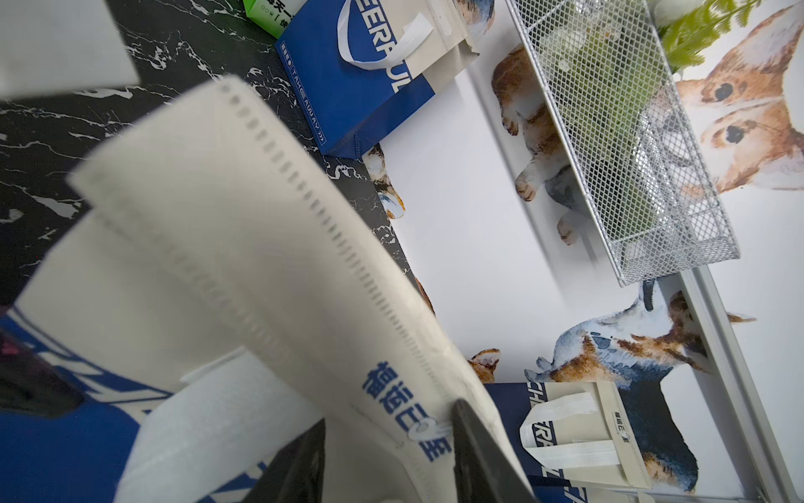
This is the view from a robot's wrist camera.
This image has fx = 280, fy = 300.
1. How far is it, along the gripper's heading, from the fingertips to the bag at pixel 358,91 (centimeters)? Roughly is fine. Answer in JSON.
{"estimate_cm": 42}
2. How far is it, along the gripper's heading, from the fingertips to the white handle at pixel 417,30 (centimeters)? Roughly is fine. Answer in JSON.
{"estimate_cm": 39}
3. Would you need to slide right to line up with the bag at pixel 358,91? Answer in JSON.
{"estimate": false}
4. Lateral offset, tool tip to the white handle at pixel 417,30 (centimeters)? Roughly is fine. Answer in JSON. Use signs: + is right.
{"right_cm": 3}
